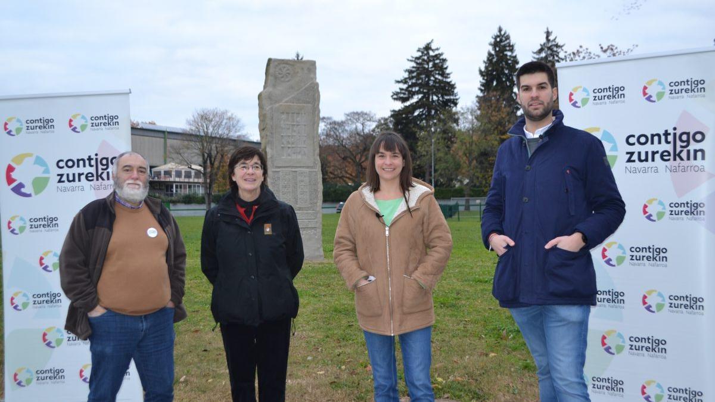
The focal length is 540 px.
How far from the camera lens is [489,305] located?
7.89 meters

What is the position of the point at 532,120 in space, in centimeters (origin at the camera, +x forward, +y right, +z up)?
(319, 103, 47)

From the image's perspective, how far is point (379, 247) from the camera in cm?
345

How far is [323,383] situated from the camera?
4914 millimetres

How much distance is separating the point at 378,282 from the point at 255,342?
910 mm

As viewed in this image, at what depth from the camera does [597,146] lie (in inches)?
120

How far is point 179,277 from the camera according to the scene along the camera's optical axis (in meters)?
3.50

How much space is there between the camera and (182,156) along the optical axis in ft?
160

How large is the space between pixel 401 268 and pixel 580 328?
1076mm

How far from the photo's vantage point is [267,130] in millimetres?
12039

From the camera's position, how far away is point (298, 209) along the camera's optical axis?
40.2 feet

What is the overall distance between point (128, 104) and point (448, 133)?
142 ft

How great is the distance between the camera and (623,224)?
13.7 ft

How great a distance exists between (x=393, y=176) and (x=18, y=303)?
3313 mm

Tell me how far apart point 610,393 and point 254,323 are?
9.36ft

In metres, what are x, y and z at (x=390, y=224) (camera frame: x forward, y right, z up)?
(3.45, 0.21, -0.15)

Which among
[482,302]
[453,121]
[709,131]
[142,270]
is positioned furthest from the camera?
[453,121]

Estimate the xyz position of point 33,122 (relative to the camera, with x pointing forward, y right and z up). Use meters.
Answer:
(4.38, -2.61, 0.63)

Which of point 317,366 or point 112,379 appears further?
point 317,366

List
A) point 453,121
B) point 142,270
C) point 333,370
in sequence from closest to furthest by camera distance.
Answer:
point 142,270, point 333,370, point 453,121

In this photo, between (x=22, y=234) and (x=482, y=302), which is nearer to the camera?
(x=22, y=234)

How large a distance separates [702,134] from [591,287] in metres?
1.72
